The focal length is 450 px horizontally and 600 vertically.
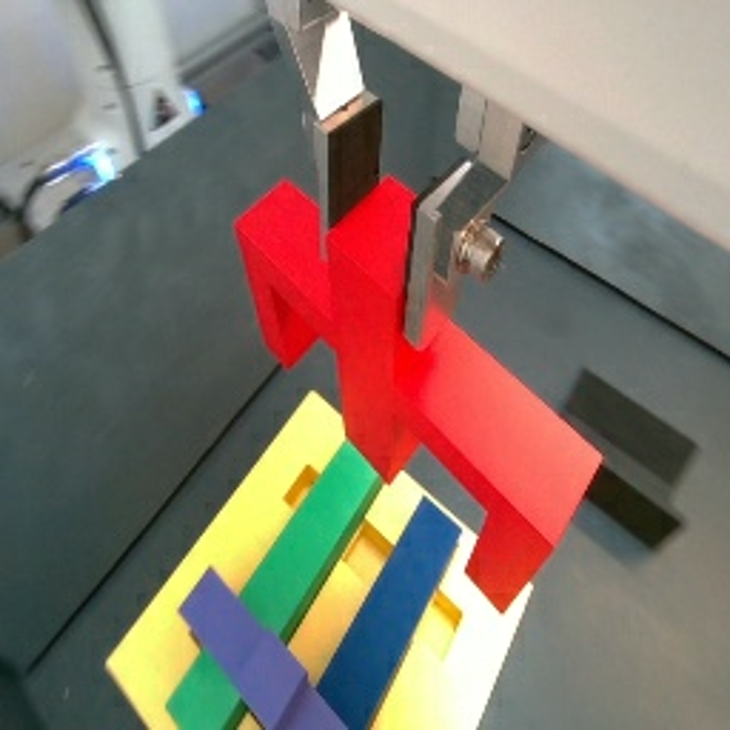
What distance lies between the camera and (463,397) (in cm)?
16.0

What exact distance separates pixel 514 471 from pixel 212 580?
237mm

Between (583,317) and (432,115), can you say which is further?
(432,115)

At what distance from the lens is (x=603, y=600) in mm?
398

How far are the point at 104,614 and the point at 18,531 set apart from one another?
0.285ft

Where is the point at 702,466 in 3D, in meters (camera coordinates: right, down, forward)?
(0.361, 0.077, 0.460)

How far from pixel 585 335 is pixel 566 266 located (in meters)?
0.09

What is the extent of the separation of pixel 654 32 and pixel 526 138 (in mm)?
49

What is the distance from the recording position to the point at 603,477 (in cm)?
41.3

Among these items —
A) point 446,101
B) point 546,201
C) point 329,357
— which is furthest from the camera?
point 446,101

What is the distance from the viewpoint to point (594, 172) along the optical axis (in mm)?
575

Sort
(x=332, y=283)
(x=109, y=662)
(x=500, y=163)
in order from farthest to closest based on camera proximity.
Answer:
(x=109, y=662) > (x=332, y=283) > (x=500, y=163)

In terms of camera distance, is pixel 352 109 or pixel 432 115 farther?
pixel 432 115

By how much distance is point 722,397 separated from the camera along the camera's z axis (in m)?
0.50

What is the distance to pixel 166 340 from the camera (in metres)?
0.43

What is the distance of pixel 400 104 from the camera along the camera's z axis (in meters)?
0.63

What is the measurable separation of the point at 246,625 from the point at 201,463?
0.19 meters

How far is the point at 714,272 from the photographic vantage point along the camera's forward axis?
520 mm

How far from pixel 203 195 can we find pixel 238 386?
152 millimetres

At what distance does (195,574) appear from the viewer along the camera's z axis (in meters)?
0.35

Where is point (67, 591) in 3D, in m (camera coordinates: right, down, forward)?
(-0.249, 0.144, 0.380)

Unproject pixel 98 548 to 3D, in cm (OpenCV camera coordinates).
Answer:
(-23.0, 12.1, 39.5)

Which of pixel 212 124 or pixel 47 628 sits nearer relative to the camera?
pixel 47 628
